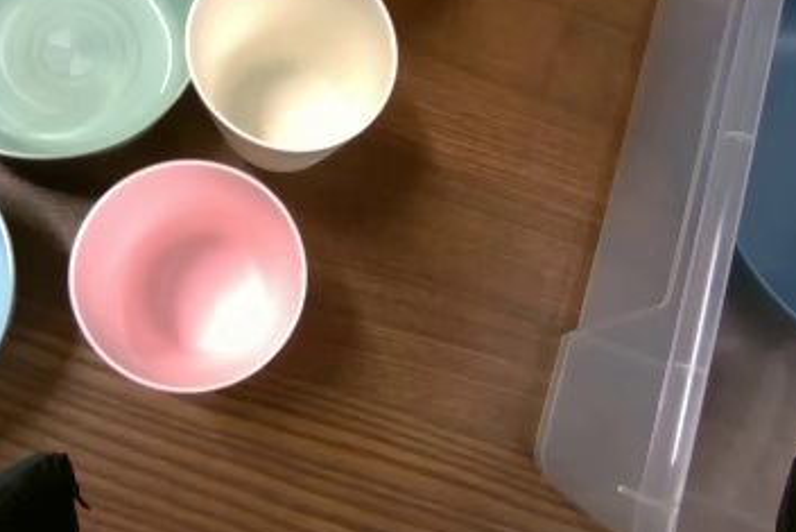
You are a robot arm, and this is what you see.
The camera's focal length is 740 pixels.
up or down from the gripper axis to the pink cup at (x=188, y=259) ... down
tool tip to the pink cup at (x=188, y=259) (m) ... 0.244
